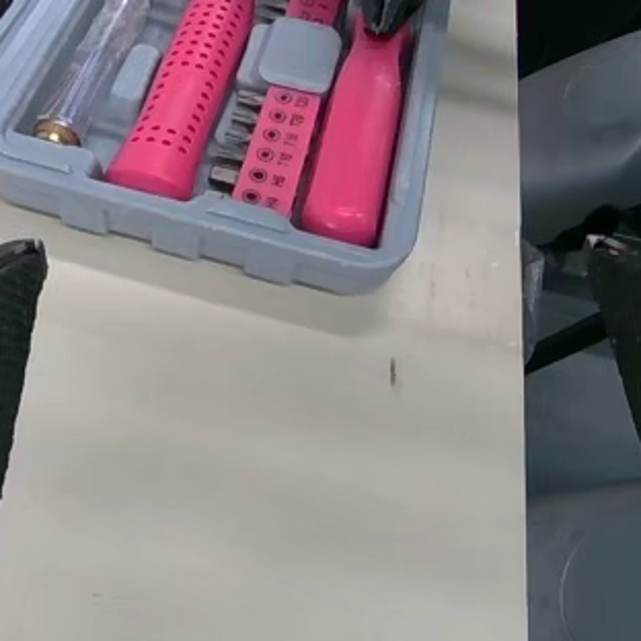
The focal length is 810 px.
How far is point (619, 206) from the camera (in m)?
0.39
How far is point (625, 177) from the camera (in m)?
0.38
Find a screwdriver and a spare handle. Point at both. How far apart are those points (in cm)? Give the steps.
Screwdriver: pixel (114, 33), depth: about 24.9 cm
Spare handle: pixel (358, 138), depth: about 22.7 cm
Gap across the image: about 8.1 cm
Depth gap = 24.9 - 22.7 = 2.2 cm
Distance = sqrt(gap across the image^2 + depth gap^2) = sqrt(8.1^2 + 2.2^2) = 8.4 cm
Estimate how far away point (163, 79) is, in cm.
23.8
